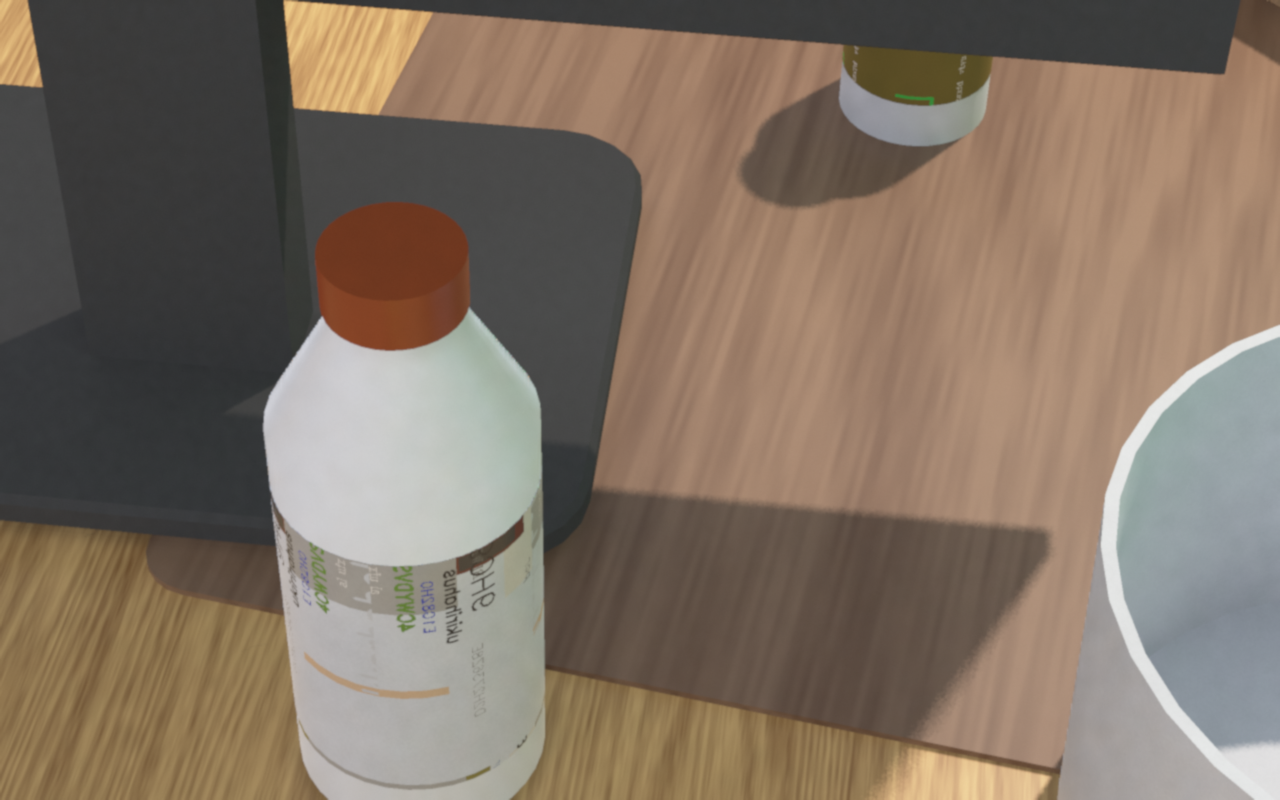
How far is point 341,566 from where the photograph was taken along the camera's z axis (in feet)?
1.739

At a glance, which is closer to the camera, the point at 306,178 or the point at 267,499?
the point at 267,499

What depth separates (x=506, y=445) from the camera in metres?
0.524

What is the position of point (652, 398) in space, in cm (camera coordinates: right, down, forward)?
(0.3, 0.0, 69.2)

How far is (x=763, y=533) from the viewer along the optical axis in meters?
0.657

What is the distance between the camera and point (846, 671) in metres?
0.624

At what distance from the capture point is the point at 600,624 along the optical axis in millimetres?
633

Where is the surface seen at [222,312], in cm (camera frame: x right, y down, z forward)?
(-10.8, -2.3, 67.0)

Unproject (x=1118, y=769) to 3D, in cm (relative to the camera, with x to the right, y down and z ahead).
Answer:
(9.7, 7.5, 52.3)

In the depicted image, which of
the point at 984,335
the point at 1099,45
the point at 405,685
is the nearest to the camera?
the point at 405,685

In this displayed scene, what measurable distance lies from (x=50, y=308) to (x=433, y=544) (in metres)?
0.218

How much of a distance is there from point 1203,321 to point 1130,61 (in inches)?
4.88

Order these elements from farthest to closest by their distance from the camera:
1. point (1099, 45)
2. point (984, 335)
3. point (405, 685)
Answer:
point (984, 335)
point (1099, 45)
point (405, 685)

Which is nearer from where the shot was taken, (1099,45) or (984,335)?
(1099,45)

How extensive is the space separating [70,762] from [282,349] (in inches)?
5.07

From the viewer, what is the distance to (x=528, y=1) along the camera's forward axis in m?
0.624

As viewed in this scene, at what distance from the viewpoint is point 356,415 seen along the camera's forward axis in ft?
1.680

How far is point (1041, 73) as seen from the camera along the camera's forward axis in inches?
31.55

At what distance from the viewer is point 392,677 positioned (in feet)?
1.807

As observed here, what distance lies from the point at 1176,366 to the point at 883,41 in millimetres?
144

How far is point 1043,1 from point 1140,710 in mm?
186

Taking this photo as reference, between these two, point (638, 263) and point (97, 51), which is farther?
point (638, 263)
